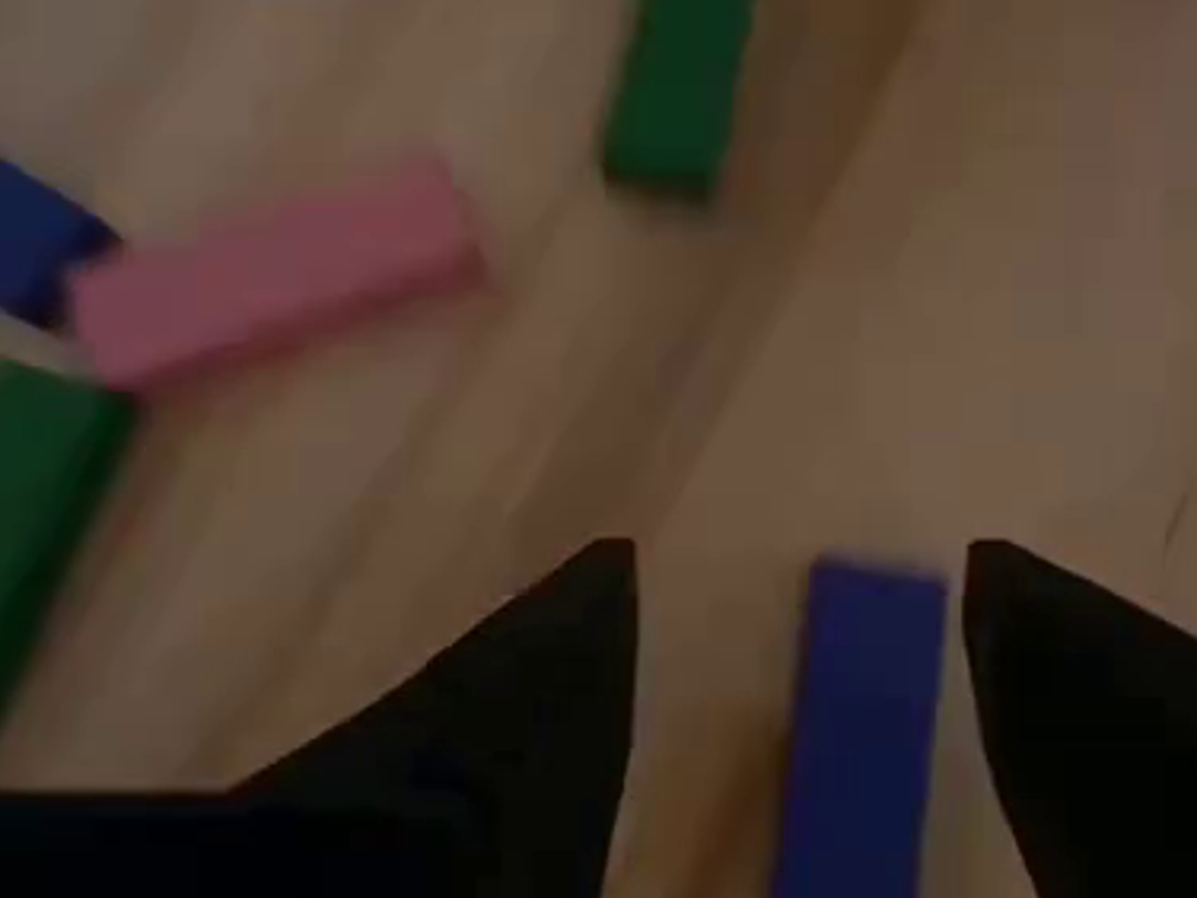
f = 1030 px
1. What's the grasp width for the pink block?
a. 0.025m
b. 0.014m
a
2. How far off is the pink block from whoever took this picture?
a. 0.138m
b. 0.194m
b
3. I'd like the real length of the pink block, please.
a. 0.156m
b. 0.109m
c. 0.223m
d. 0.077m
d
